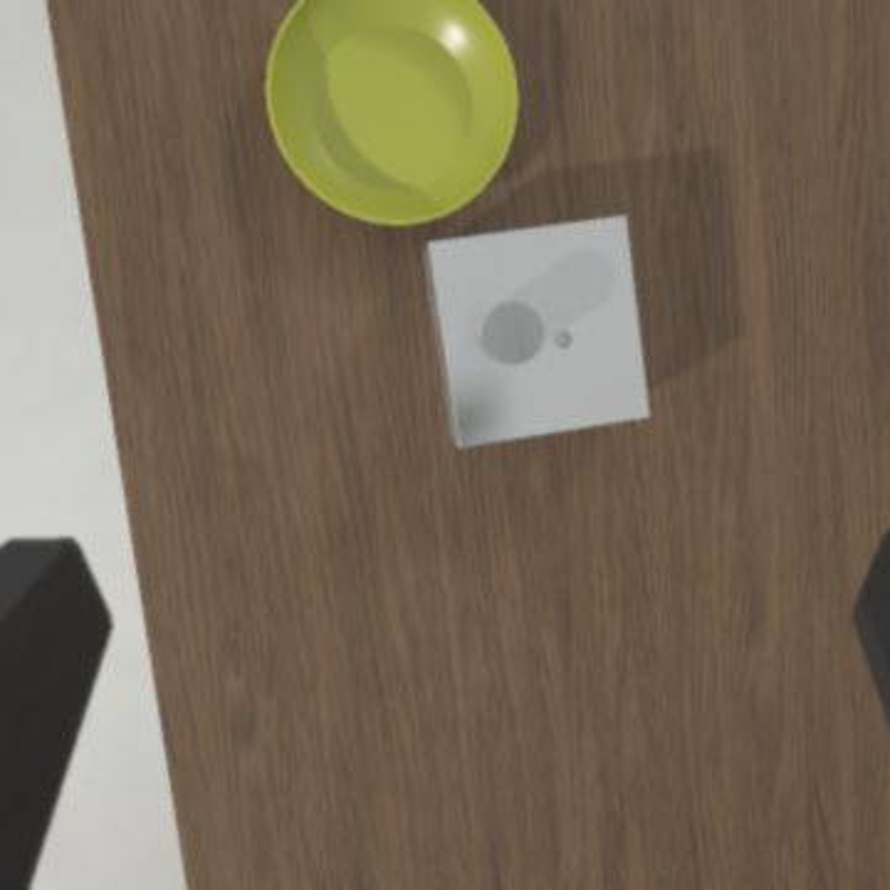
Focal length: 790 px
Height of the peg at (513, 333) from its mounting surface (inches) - 1 inch
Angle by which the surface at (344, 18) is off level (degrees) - 38 deg
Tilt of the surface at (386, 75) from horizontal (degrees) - 0 deg
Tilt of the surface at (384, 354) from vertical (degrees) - 90 deg
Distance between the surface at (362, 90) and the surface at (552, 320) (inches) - 5 inches
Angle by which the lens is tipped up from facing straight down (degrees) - 8 deg
